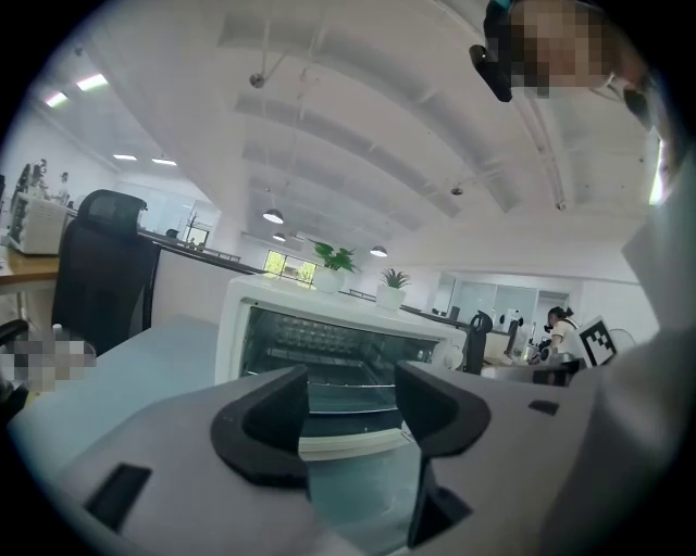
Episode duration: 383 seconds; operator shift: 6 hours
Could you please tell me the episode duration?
383 seconds

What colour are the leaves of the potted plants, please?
Green

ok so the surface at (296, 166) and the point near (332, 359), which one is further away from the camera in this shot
The surface at (296, 166).

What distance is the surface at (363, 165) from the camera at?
2.98 m.

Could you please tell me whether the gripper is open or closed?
It is open

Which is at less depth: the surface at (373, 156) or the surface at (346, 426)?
The surface at (346, 426).

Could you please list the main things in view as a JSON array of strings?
["toaster oven", "potted plants", "office chair", "table", "gripper jaws", "pendant lamps", "ceiling lights", "person in the background", "black and white marker"]

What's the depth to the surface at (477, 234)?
3.11 m.

